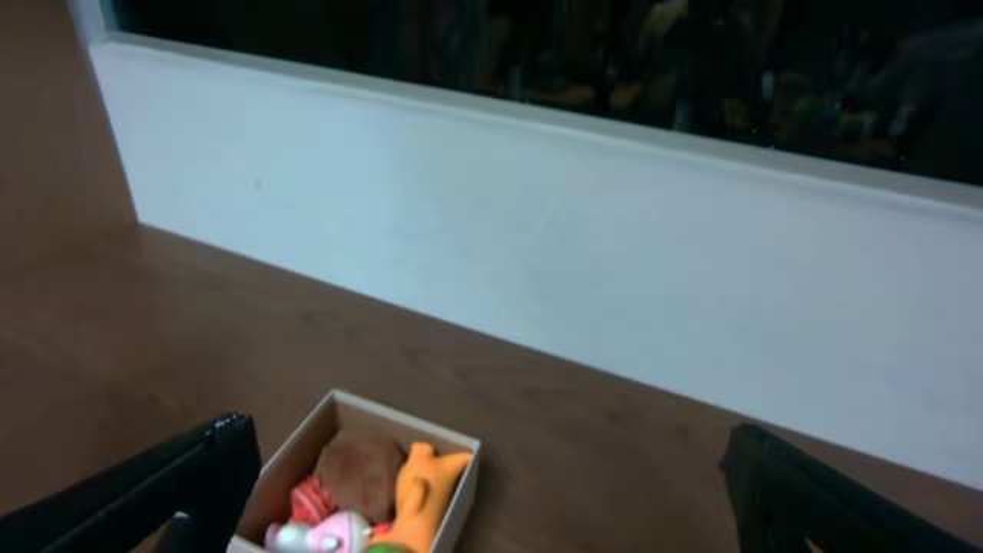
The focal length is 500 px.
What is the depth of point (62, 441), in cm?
61.2
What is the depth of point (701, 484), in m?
0.635
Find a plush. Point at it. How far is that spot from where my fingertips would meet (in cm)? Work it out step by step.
Where the fingertips would meet: at (486, 457), depth ≈ 9.5 cm
Plush: at (363, 458), depth ≈ 52.8 cm
Forward = object depth − fingertip depth = 52.8 − 9.5 = 43.3 cm
Right of the fingertips ≈ -13.1 cm
Down from the fingertips ≈ 16.1 cm
Straight-line distance = √(forward² + right² + down²) = √(43.3² + (-13.1)² + 16.1²) = 48.0 cm
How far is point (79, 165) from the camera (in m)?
0.905
